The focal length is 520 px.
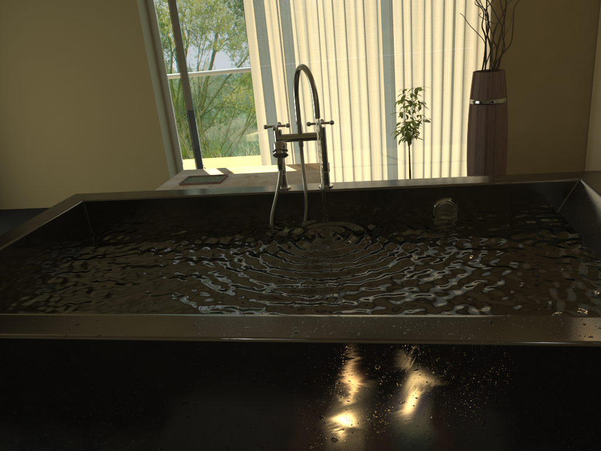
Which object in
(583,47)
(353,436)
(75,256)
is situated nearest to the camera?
(353,436)

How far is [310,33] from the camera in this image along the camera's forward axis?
3.81m

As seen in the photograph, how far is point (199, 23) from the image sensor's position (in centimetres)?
413

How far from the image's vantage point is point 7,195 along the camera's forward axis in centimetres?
480

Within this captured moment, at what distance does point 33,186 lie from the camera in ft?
15.5

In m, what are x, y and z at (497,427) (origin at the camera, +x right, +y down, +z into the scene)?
(0.38, 0.41, 1.02)

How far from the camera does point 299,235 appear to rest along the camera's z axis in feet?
6.06

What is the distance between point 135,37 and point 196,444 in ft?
12.0

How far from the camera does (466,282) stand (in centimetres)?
141

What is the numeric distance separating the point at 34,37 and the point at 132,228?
118 inches

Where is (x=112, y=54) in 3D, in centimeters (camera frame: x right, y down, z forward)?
(-150, -130, 416)

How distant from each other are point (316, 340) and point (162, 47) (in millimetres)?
3797

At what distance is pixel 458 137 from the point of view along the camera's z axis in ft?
12.8

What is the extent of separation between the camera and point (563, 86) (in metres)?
3.70

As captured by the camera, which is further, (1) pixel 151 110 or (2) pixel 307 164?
(1) pixel 151 110

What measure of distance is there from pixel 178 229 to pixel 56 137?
3080mm

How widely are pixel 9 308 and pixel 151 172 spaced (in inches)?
120

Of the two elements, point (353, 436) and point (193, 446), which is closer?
point (353, 436)

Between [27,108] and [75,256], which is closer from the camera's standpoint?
[75,256]

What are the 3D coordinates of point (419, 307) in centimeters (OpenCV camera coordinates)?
(30, 23, 131)

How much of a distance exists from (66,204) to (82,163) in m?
2.69

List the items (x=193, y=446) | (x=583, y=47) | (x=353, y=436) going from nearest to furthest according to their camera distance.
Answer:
(x=353, y=436), (x=193, y=446), (x=583, y=47)

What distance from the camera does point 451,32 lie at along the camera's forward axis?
3674 millimetres
